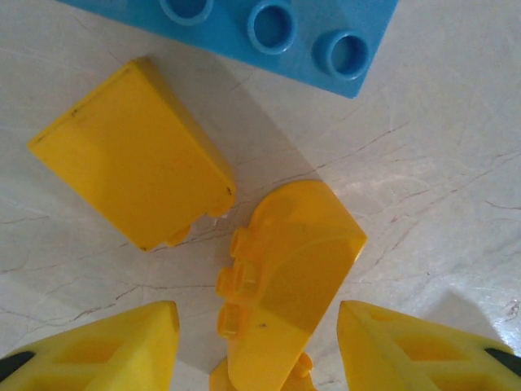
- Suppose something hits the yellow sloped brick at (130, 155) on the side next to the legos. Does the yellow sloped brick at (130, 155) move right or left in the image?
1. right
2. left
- 2
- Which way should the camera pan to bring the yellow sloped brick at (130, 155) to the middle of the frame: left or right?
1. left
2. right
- 1
